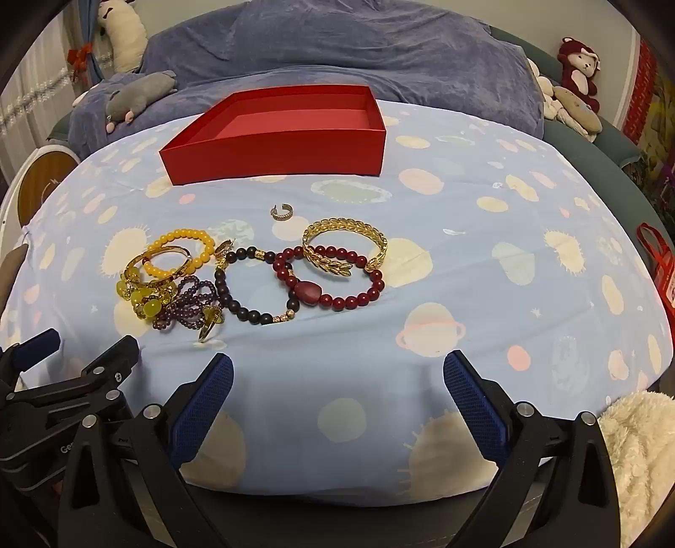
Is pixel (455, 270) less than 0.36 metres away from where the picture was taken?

yes

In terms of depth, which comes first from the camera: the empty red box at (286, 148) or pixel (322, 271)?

pixel (322, 271)

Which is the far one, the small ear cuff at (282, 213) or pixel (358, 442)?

the small ear cuff at (282, 213)

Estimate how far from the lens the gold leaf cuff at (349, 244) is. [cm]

18.9 centimetres

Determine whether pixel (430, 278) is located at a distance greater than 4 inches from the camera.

yes

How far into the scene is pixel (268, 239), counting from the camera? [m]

0.192 metres

